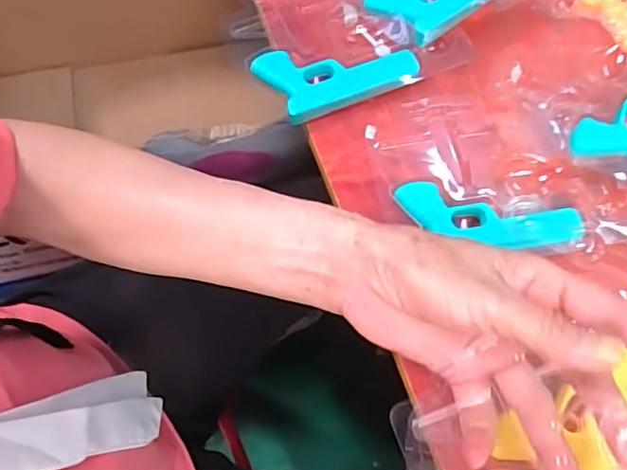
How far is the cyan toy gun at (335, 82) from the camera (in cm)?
43.7
